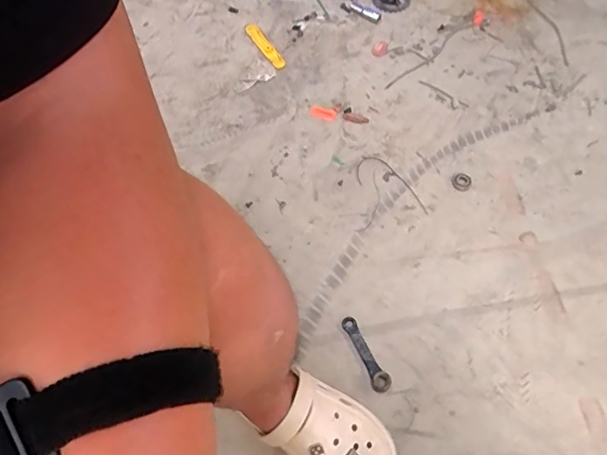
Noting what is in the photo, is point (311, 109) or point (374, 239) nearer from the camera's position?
point (374, 239)

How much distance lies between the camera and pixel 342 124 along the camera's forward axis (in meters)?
0.96

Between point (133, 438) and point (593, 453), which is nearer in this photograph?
point (133, 438)

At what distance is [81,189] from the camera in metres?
0.18

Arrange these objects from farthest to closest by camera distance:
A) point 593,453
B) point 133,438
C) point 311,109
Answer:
point 311,109 → point 593,453 → point 133,438

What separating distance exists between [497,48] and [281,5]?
19.30 inches

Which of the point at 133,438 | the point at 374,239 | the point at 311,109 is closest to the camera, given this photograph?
the point at 133,438

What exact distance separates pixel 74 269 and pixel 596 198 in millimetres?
936

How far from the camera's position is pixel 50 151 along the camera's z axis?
0.612 feet

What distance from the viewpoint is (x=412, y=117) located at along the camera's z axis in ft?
3.18

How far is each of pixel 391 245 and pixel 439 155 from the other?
0.21m

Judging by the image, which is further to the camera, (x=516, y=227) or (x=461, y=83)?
(x=461, y=83)

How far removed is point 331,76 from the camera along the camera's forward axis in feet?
3.36

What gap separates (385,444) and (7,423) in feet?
1.92

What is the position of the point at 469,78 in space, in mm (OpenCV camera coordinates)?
(343, -307, 1007)

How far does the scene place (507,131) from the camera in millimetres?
943

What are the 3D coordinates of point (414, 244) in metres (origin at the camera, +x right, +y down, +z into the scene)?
(0.194, 0.030, 0.850)

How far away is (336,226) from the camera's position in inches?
33.71

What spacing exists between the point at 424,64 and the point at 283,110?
1.030ft

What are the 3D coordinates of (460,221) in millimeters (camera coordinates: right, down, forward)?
(278, -10, 860)

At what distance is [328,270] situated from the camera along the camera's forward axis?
82.6 cm

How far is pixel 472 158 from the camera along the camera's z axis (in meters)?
0.92

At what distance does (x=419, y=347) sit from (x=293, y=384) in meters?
0.22
